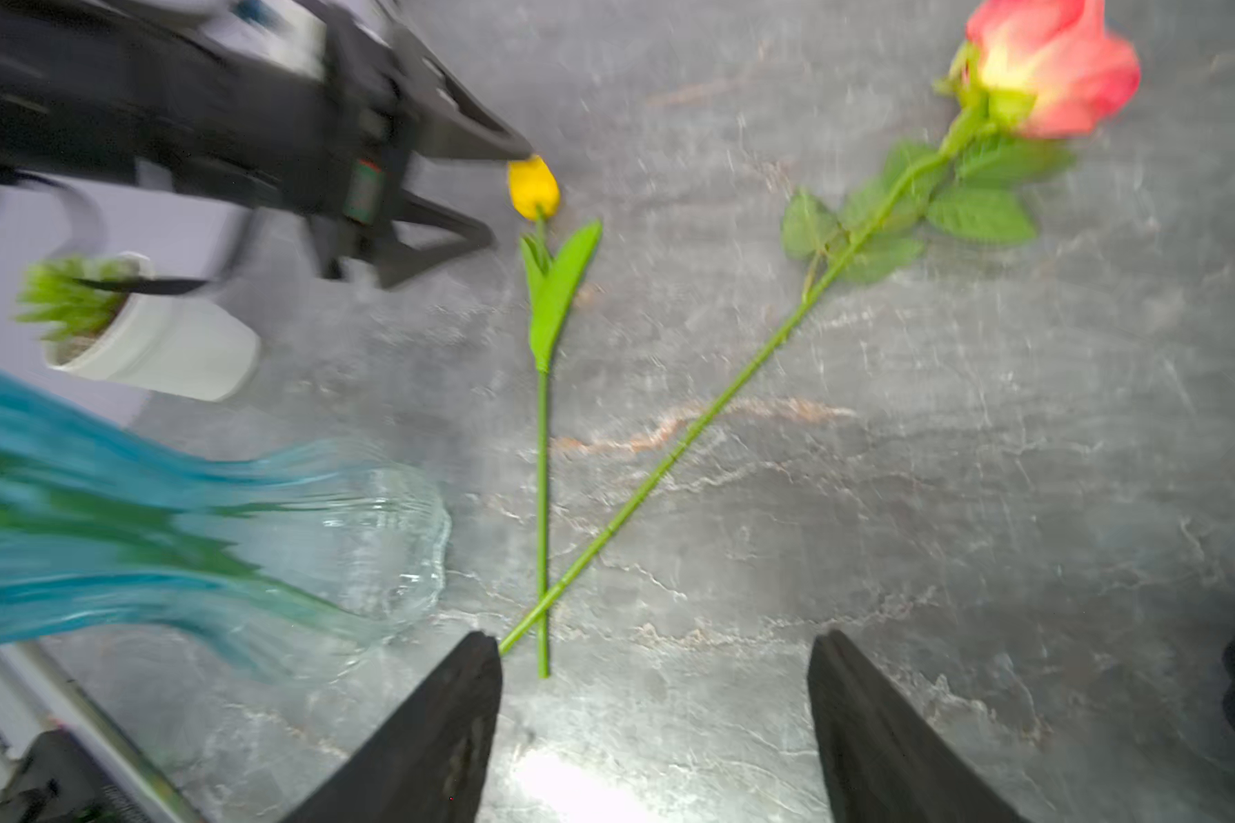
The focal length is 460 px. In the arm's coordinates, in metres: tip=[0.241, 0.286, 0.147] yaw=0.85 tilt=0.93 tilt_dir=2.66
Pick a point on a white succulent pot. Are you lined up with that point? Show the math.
White succulent pot: at (152, 341)
Spot straight below the gripper: (739, 642)
Error right in the image ≈ -0.395 m
Error up in the image ≈ 0.174 m
Image right, in the arm's axes = (cos(yaw), sin(yaw)) = (cos(0.85), sin(0.85)) = (0.660, 0.751)
Image up, in the arm's axes = (-sin(yaw), cos(yaw)) = (-0.751, 0.660)
Move = error right × image right + error up × image up = -0.395 × (0.660, 0.751) + 0.174 × (-0.751, 0.660) = (-0.391, -0.182) m
New position = tip + move = (0.241, 0.286) + (-0.391, -0.182) = (-0.150, 0.104) m
Distance to move = √((-0.391)² + (-0.182)²) = 0.431 m
Lined up (within 0.02 m)? 0.431 ≥ 0.02, so no
